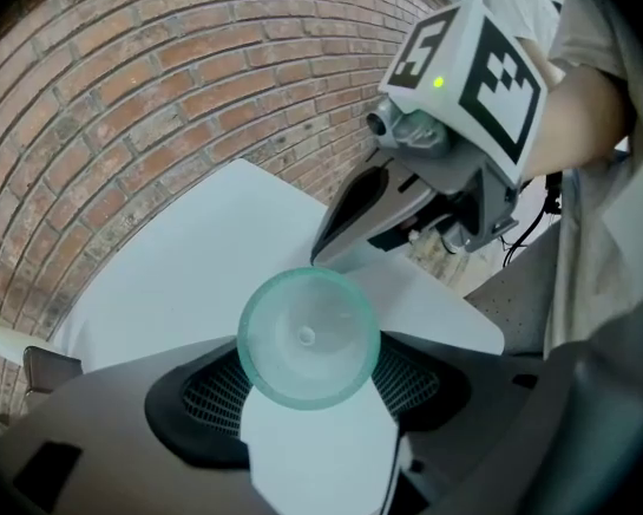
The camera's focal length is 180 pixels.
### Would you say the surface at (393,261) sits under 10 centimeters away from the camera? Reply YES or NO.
NO

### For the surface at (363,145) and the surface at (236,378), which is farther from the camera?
the surface at (363,145)

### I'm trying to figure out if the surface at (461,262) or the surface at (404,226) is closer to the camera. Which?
the surface at (404,226)

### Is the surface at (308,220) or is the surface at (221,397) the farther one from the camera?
the surface at (308,220)

